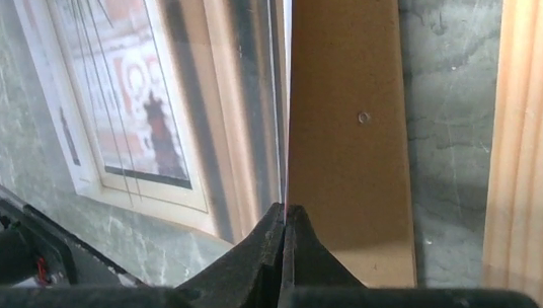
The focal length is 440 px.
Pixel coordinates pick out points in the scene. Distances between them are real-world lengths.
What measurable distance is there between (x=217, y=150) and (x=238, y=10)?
6.9cm

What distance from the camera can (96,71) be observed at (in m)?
0.276

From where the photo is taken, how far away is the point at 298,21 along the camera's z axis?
15.2 cm

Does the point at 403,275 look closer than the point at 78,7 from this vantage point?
Yes

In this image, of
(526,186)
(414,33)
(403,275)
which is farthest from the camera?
(403,275)

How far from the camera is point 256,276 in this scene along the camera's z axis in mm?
83

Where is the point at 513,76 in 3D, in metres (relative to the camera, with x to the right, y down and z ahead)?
(0.055, -0.018, 0.096)

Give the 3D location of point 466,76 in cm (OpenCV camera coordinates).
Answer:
(5.6, -2.2, 12.2)

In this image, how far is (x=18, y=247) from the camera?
0.500m

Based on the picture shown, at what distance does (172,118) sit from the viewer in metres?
0.231

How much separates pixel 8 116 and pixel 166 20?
32.1 cm

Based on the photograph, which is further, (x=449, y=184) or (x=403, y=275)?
(x=403, y=275)

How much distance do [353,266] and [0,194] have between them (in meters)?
0.559

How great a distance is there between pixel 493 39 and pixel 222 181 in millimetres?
142

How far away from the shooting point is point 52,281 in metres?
0.504

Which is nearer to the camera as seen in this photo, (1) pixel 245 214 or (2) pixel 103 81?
(1) pixel 245 214

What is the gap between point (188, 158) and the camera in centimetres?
23.3

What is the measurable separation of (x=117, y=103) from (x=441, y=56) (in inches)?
8.02

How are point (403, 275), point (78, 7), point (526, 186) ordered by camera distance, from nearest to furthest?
point (526, 186)
point (403, 275)
point (78, 7)

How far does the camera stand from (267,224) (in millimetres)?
118

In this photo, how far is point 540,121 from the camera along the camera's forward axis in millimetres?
95

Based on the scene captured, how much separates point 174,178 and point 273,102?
0.099m

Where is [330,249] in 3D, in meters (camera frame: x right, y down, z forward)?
(0.024, 0.038, 0.175)
